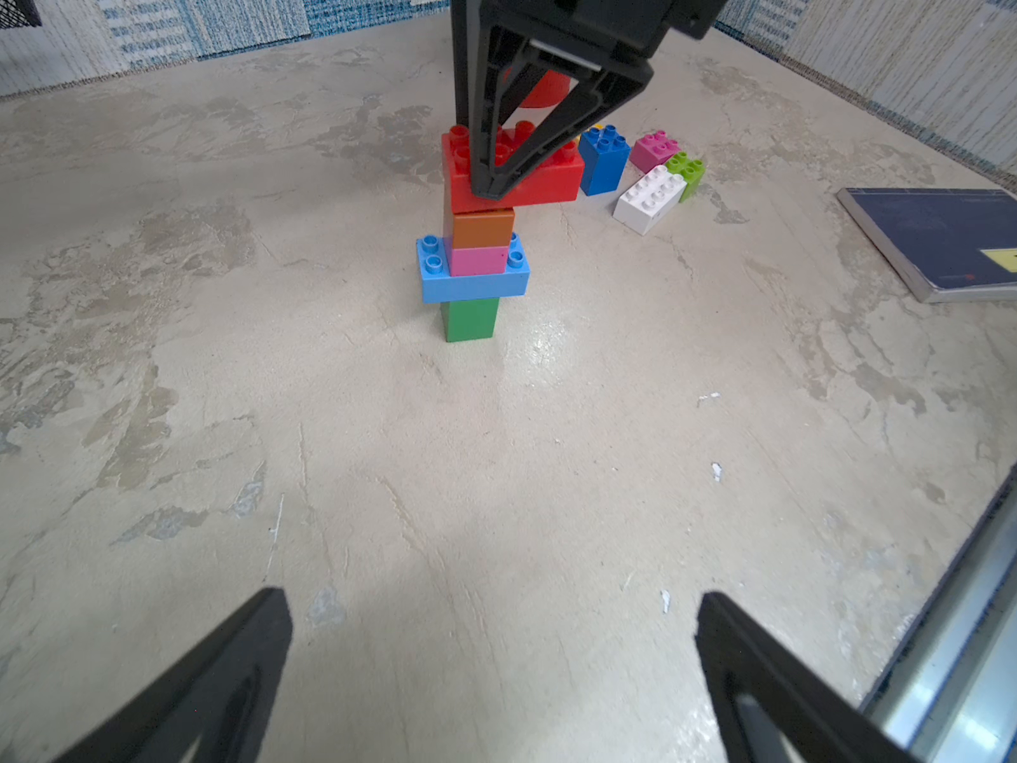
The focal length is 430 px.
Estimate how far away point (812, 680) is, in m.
0.069
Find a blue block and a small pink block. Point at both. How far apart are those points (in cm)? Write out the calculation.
Blue block: pixel (604, 149), depth ≈ 35.3 cm
Small pink block: pixel (473, 261), depth ≈ 22.9 cm
Offset across the image ≈ 15.3 cm
Depth offset = 35.3 - 22.9 = 12.4 cm
Straight-line distance = sqrt(offset across the image^2 + depth offset^2) = sqrt(15.3^2 + 12.4^2) = 19.7 cm
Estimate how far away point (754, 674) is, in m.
0.078
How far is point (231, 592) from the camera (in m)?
0.199
